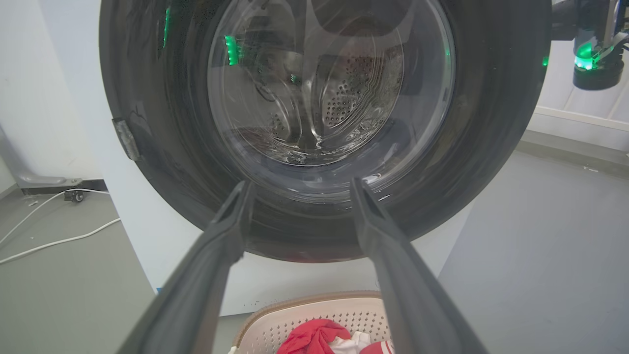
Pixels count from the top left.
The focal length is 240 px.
1. Which object lies further away from the lens, point x=445, y=166 or point x=86, y=335?
Point x=86, y=335.
2. Which object lies further away from the lens, point x=263, y=311 or point x=520, y=23?
Point x=263, y=311.
3. camera to point x=258, y=329 distance pls
39.4cm.
4. Is point x=341, y=162 more distant from the camera than 60cm?
No.
5. Let me check the distance from point x=258, y=329 to point x=341, y=162.
30.9cm.
6. Kindly provide the distance between point x=520, y=23 and point x=263, y=311.
51.5cm.
7. Point x=270, y=314 is how far from the camera?
39.6cm.
